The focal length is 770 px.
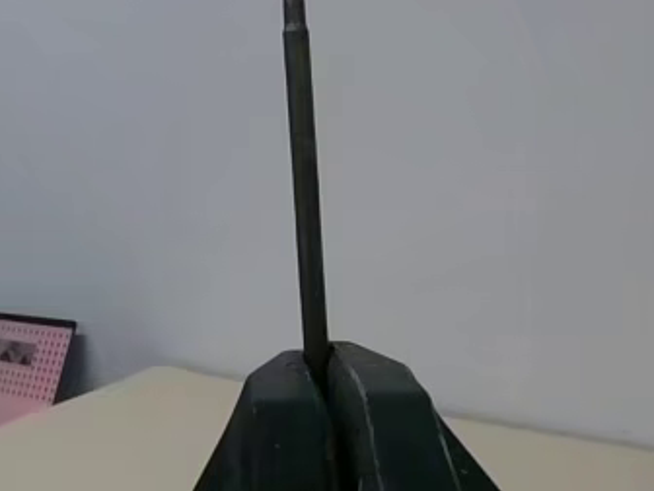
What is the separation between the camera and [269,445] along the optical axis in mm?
70

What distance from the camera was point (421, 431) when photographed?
0.241ft

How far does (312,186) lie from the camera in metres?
0.099

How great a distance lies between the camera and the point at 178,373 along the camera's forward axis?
865mm
